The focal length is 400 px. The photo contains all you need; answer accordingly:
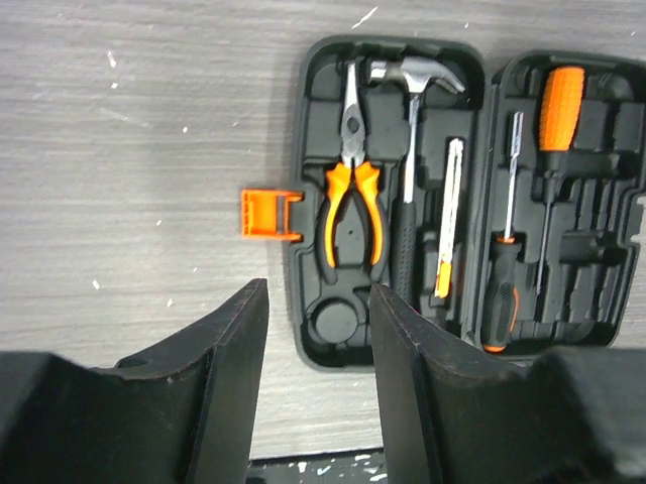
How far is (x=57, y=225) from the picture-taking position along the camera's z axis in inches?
11.48

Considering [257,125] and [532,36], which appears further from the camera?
[532,36]

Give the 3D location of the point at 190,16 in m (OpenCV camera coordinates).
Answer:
(-0.095, -0.162, 0.279)

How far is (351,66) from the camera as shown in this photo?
28.7 centimetres

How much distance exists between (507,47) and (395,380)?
0.33m

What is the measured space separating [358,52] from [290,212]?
0.12 meters

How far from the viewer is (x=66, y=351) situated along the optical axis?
0.31 meters

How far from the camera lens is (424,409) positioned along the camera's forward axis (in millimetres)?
68

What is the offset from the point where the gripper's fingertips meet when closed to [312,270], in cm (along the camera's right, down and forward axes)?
(-0.6, 0.3, 15.2)

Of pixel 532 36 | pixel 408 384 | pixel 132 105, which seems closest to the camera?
pixel 408 384

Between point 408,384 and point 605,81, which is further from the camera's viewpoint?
point 605,81

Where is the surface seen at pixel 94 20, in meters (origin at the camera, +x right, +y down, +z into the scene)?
(-0.158, -0.154, 0.270)

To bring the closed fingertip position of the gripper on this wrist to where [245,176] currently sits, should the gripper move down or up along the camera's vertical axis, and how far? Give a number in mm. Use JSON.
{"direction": "up", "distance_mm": 69}

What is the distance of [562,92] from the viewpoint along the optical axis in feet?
1.00

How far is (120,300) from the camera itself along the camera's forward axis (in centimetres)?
31.0

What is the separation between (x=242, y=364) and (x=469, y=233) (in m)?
0.25

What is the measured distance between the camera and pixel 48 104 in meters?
0.28

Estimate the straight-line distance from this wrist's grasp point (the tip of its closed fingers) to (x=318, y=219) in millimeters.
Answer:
151

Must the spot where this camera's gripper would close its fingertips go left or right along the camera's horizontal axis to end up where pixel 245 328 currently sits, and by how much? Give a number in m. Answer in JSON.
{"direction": "left", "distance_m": 0.018}

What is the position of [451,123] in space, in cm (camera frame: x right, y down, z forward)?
(9.7, -9.1, 29.8)

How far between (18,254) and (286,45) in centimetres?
25.3

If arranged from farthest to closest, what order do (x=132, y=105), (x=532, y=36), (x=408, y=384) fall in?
(x=532, y=36), (x=132, y=105), (x=408, y=384)

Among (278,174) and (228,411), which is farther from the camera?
(278,174)

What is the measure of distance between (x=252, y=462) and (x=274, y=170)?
261mm

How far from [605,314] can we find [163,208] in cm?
39.2

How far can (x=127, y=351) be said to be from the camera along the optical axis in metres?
0.32

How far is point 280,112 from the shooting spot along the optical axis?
30.2 centimetres
